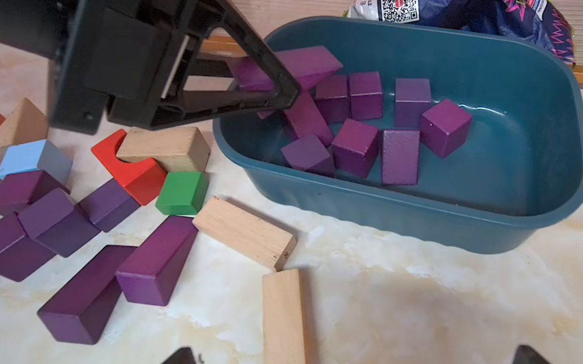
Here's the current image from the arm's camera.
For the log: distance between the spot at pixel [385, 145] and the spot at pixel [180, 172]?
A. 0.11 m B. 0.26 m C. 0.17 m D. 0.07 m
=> C
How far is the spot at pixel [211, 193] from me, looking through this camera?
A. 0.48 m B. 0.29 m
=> B
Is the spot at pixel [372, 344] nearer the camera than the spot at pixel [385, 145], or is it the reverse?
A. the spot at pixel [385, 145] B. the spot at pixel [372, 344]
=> B
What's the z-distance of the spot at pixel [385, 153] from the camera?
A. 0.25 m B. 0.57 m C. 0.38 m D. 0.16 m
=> A
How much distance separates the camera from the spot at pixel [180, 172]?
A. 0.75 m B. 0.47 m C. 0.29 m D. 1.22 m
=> C
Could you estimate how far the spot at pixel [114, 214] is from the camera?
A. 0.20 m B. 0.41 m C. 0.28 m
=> C
